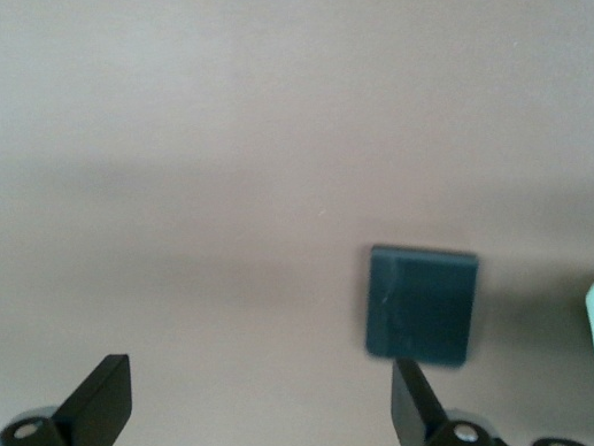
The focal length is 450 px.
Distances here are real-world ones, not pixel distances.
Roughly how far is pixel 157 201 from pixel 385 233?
17.9 centimetres

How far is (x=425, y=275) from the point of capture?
30.7 cm

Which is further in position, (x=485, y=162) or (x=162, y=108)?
(x=162, y=108)

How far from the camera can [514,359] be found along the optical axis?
0.320m

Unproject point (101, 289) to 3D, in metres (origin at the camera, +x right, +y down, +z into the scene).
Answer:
(-0.170, 0.057, 0.386)

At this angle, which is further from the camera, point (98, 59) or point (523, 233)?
point (98, 59)

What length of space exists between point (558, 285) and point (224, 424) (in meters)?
0.289

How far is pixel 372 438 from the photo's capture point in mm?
362

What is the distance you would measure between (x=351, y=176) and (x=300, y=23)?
0.110 m

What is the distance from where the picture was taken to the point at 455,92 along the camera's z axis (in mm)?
285

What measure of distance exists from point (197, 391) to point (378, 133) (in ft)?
0.873

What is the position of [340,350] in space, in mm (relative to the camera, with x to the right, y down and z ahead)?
(34, 98, 349)

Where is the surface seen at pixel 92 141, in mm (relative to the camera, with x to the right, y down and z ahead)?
(-165, -65, 353)

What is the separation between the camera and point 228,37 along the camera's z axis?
30.9 cm

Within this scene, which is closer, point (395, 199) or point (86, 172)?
point (395, 199)

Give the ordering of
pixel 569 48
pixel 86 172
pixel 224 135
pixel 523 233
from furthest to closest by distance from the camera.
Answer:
pixel 86 172 → pixel 224 135 → pixel 523 233 → pixel 569 48

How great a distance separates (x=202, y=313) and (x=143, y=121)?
6.33 inches

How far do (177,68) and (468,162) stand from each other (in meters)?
0.217

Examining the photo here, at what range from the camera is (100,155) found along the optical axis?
1.164 feet

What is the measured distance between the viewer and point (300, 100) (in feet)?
1.011

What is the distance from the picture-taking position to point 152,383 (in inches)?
15.70

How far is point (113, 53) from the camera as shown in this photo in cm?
33.1

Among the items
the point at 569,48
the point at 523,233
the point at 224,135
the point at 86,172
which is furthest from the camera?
the point at 86,172
